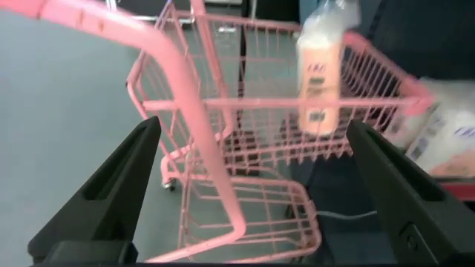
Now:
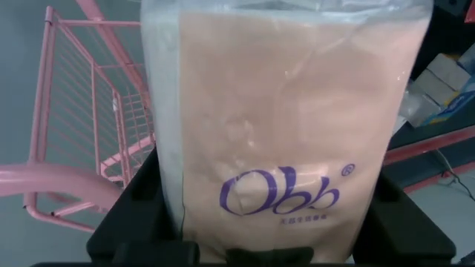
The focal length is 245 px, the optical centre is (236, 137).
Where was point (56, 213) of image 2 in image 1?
[144, 103]
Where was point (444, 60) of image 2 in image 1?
out of view
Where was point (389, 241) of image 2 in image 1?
out of view
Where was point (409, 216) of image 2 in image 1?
on the gripper
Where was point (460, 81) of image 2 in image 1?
out of view
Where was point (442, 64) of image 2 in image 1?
out of view
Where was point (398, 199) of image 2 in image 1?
on the gripper
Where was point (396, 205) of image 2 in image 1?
on the gripper
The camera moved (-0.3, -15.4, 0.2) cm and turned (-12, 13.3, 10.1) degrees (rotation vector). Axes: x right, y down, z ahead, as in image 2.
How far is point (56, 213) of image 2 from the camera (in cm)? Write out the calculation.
Match in image 1: (144, 103)
Lens distortion: small
Without the rotation = (144, 103) rotated by (12, -13.3, -10.1) degrees = (54, 66)
Parallax in y = 66 - 213 = -147 px
Pixels from centre = 66 - 137 = -71 px
Depth = (focal length * move down - pixels from centre * move ahead) / parallax = (245 * (-15.4) - (-71) * 0.2) / (-147) = (-3773 - (-14.2)) / (-147) = -3758.8 / (-147) = 25.6 cm
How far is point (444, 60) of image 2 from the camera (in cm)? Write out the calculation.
Match in image 1: out of view, so can't triangulate
Depth by eye: about 62.5 cm
